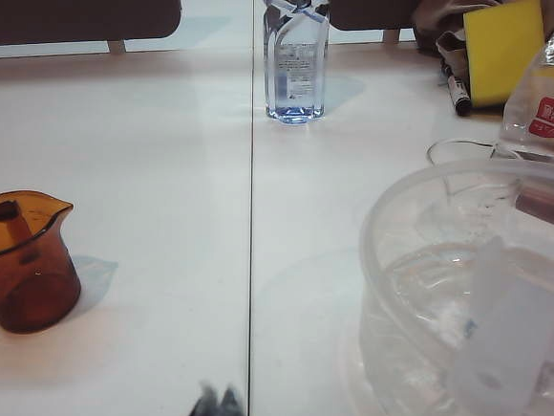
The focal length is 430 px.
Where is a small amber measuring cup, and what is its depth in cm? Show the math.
Location: (44, 282)
Opposite edges: (7, 192), (21, 332)
Size in the image = sqrt((21 - 7)^2 + (332 - 192)^2) = 141 px
True size ≈ 8.0 cm
Depth = focal length * true size / size in the image = 430 * 8.0 / 141 = 24.4 cm
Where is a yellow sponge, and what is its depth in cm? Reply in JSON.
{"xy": [505, 37], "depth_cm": 43.0}
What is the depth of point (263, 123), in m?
0.45
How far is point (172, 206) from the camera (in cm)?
34.1
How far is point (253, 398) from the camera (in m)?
0.21
